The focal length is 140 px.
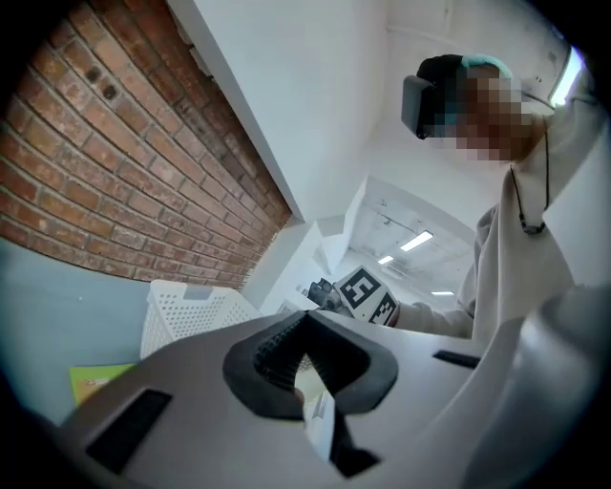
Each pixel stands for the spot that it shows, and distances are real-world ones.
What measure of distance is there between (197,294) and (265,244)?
2.344 ft

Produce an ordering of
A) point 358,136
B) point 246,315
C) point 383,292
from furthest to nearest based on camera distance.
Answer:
point 358,136, point 246,315, point 383,292

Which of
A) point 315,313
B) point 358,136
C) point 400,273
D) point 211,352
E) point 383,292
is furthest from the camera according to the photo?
point 400,273

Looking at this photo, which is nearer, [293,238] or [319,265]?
[293,238]

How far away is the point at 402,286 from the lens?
5249 millimetres

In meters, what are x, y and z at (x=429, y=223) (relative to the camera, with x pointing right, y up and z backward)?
(2.464, 0.354, -2.353)

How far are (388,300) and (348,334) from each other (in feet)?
0.480

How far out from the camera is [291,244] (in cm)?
101.6

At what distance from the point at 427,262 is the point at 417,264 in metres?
0.461

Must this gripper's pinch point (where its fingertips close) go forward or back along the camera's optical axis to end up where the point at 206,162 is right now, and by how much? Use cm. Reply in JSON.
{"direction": "forward", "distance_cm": 29.2}

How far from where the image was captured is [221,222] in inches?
22.93

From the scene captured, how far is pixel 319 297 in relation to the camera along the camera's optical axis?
92.50 inches

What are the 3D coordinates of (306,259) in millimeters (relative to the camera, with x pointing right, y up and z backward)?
(9, -160, -1288)

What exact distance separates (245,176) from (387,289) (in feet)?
2.145

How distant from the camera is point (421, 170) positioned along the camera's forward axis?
1.084 m

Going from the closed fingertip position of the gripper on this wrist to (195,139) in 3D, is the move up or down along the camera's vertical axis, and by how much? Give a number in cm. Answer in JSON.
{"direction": "up", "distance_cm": 37.1}

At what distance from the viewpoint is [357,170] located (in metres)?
1.118

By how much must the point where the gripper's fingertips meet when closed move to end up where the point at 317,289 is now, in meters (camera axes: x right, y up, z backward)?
(0.194, -0.800, -2.345)

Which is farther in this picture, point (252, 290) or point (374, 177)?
point (374, 177)

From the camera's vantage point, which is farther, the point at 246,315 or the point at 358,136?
the point at 358,136

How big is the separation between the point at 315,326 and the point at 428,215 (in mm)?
1579

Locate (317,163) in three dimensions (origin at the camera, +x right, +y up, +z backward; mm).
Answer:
(66, 447, -764)

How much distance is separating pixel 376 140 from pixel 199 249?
1.834 metres

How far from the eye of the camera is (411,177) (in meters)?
1.088

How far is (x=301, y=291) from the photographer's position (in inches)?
117.60

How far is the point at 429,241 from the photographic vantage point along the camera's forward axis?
2.851 m

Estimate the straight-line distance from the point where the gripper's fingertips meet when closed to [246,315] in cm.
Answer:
35.9
